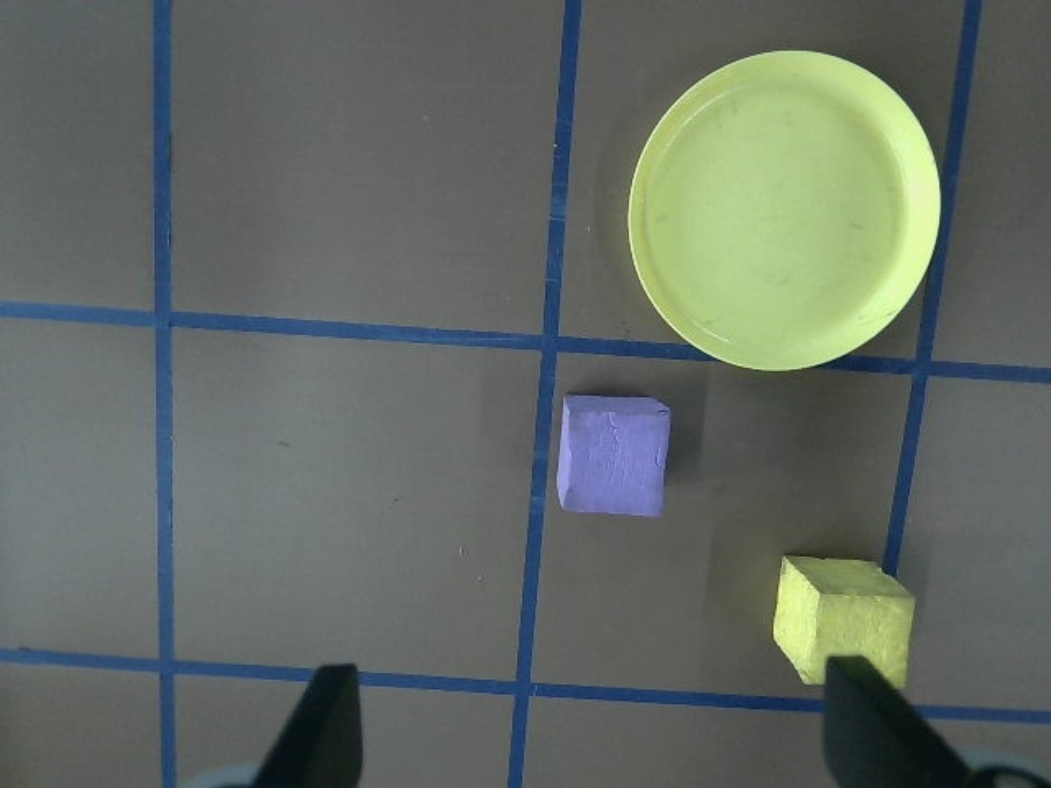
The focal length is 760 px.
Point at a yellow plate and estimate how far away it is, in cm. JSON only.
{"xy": [785, 204], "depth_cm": 46.1}
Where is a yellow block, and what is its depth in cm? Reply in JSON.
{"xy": [841, 608], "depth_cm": 44.6}
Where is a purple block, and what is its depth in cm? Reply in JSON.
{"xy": [614, 435], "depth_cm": 43.0}
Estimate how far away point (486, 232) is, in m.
0.47
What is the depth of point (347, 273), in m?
0.47
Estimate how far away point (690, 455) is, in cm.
49.1
